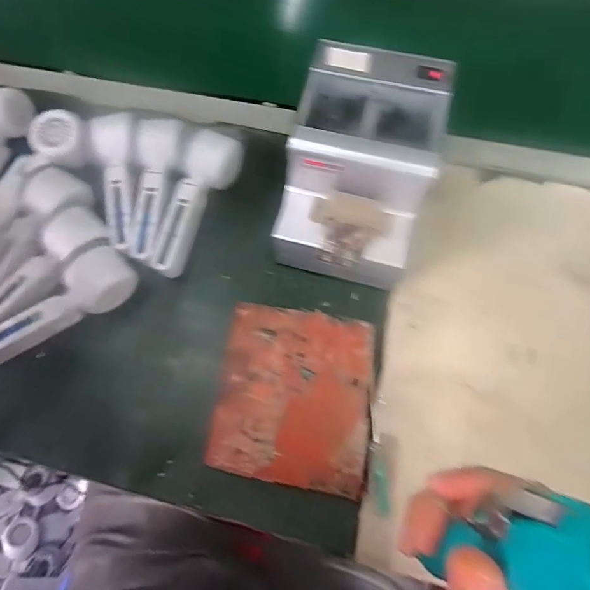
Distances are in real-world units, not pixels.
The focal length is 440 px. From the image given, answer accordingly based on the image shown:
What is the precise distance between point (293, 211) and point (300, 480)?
8.99 inches

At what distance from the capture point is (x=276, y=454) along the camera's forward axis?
393 millimetres

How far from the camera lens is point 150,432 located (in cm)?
44.6

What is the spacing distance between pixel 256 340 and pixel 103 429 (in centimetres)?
17.7

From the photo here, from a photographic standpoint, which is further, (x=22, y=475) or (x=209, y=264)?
(x=22, y=475)

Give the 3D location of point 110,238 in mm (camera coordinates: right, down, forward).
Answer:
(-190, -59, 436)

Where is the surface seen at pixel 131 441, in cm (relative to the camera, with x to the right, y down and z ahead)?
(-16.0, 13.8, 44.0)

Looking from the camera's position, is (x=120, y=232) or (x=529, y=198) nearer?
(x=120, y=232)

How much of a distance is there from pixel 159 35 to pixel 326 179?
2.435ft

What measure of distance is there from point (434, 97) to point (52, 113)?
15.80 inches

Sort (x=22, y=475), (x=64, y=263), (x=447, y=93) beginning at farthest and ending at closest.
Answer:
(x=22, y=475), (x=64, y=263), (x=447, y=93)

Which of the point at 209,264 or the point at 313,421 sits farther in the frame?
the point at 209,264

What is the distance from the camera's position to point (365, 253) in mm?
400

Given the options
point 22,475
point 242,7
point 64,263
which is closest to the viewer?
point 64,263

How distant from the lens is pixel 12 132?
18.23 inches

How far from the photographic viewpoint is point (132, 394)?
1.488ft

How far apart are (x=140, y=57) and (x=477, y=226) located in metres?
0.78

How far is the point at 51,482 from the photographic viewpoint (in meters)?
0.86

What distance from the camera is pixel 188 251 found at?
0.46 metres

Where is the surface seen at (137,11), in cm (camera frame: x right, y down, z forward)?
(-32.1, -57.6, 80.5)

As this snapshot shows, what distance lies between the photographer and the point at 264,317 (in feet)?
1.38

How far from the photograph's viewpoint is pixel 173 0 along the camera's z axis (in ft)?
2.85

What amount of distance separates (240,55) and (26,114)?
0.76 meters
